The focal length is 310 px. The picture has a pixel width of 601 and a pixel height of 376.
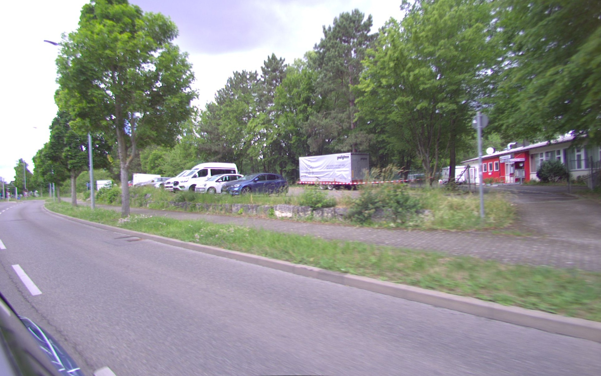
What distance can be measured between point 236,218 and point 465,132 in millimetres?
17995

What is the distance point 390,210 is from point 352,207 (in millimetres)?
1085

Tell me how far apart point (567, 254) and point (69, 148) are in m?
28.4

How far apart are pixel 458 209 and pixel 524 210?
3.04 metres

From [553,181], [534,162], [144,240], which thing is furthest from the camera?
[534,162]

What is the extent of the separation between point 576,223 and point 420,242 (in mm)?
4541

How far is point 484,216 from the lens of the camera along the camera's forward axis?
8351 mm

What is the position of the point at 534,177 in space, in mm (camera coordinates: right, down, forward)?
(28375, -1122, 37096)

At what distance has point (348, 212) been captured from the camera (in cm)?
998

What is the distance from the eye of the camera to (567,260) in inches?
198

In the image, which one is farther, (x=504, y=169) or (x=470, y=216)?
(x=504, y=169)

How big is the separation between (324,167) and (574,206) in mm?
18523

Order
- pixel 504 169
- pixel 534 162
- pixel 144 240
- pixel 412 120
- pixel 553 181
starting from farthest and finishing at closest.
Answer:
pixel 504 169 > pixel 534 162 > pixel 553 181 > pixel 412 120 > pixel 144 240

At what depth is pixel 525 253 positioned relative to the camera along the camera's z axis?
18.1ft

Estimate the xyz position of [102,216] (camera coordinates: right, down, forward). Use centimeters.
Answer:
(-1017, 153, 1639)

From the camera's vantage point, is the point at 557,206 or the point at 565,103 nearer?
the point at 565,103

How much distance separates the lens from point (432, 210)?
9.01 metres

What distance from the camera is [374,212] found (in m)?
9.03

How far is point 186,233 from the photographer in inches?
373

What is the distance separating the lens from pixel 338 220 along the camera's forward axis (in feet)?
33.7

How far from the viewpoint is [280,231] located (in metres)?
9.21

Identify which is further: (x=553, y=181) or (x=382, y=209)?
(x=553, y=181)

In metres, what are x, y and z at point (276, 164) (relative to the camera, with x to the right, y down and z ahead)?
(-2.31, -2.54, 36.59)
